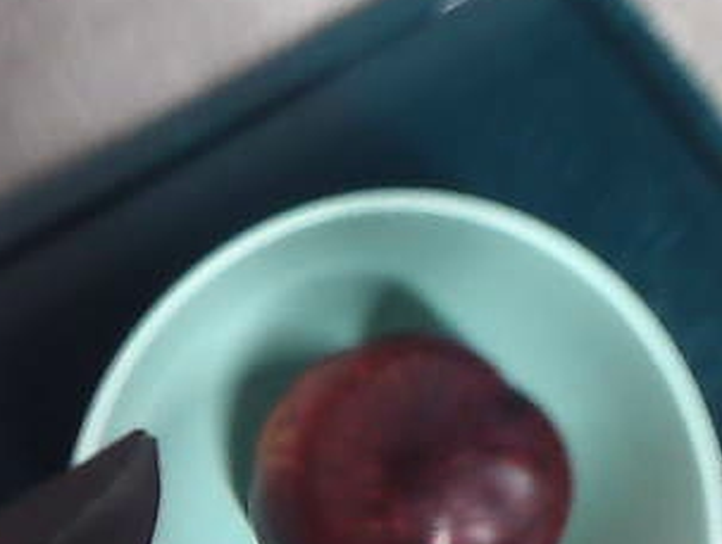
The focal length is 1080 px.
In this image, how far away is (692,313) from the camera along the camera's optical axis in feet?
0.923

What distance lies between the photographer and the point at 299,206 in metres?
0.269

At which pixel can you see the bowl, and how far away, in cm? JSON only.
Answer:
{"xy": [630, 399], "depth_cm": 22.5}

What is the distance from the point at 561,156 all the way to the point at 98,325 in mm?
125

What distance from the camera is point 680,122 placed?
29.7 cm

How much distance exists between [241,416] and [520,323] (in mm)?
66

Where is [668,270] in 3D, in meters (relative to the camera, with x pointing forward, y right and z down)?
(0.284, 0.082, 0.000)

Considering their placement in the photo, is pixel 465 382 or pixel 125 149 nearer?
pixel 465 382

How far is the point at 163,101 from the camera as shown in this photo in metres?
0.272

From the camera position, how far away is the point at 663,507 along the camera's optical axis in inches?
8.60

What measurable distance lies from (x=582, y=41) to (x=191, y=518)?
0.536ft

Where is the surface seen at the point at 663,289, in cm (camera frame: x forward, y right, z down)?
(28.2, 8.0, 0.5)

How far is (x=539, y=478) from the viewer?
0.673ft

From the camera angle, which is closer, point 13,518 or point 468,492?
point 13,518

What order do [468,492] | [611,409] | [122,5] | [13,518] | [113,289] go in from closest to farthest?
[13,518] → [468,492] → [611,409] → [113,289] → [122,5]

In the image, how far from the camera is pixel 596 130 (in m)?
0.291

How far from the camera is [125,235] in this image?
259 millimetres

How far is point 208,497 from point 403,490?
0.199ft

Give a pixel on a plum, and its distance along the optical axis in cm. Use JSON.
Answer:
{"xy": [463, 440], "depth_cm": 20.2}
